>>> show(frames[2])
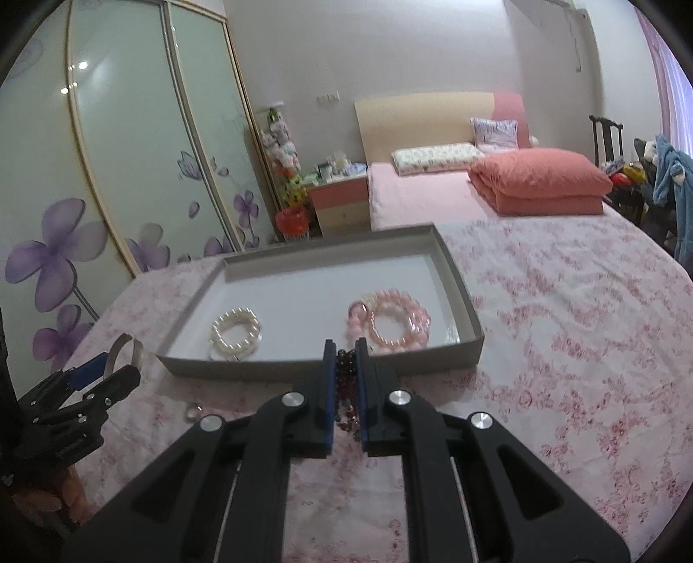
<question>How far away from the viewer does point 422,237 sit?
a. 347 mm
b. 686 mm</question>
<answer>a</answer>
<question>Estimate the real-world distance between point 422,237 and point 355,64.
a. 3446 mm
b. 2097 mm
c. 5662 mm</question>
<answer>b</answer>
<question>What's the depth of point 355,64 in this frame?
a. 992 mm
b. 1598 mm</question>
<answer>b</answer>
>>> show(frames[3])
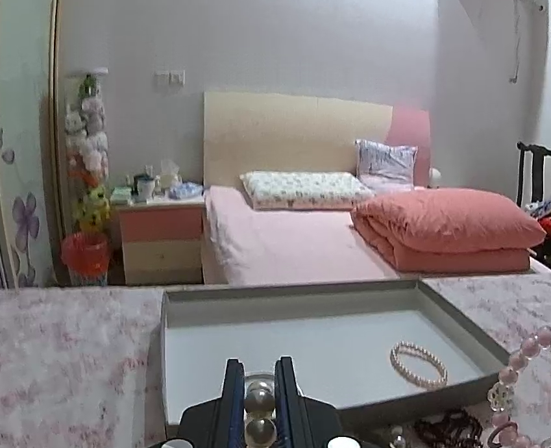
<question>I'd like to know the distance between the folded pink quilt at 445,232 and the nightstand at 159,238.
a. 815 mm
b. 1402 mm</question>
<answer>b</answer>
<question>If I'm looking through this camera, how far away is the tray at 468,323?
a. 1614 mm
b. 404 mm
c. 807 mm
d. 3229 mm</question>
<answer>b</answer>
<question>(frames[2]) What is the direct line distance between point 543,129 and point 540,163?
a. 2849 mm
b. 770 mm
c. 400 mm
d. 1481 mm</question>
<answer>d</answer>
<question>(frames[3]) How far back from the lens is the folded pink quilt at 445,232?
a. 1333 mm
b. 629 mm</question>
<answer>a</answer>
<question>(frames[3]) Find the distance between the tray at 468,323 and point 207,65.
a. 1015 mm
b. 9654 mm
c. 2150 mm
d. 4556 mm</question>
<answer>c</answer>
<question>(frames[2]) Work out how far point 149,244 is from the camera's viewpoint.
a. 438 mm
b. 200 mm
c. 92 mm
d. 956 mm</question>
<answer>d</answer>
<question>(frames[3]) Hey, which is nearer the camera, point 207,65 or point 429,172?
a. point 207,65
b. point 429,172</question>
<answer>a</answer>
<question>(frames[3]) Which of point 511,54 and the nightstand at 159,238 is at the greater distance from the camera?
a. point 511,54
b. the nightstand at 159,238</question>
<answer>a</answer>
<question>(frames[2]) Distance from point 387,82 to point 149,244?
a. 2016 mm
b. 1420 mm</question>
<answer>a</answer>
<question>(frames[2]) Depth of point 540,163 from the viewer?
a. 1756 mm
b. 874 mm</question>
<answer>b</answer>
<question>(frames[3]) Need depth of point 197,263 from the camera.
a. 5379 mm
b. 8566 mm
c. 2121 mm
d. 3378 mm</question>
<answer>c</answer>
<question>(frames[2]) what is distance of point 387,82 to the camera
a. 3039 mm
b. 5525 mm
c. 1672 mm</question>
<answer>c</answer>
